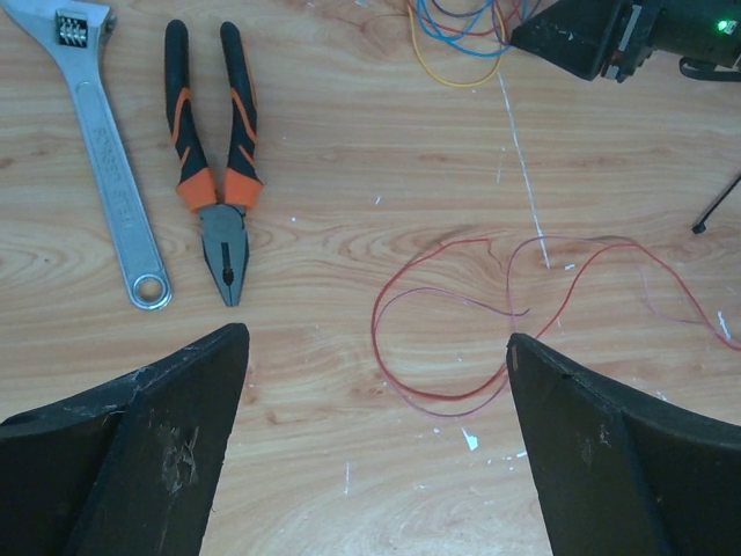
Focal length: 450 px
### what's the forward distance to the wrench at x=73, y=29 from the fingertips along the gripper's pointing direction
Around 0.233m.

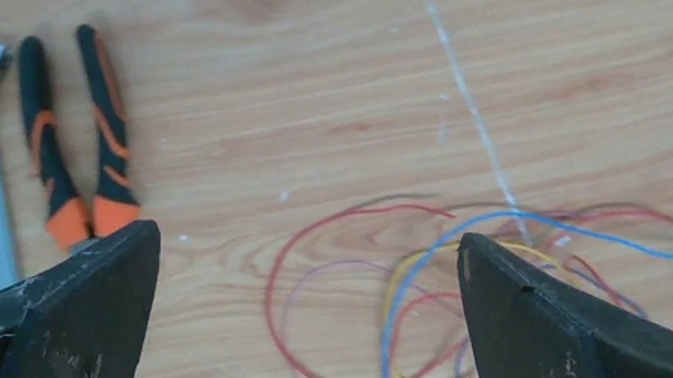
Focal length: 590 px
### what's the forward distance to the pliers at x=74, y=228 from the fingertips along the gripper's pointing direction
Around 0.102m.

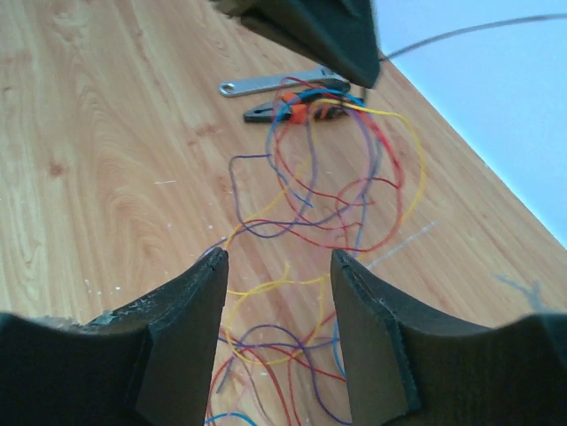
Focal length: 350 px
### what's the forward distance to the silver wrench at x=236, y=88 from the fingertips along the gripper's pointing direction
Around 0.360m.

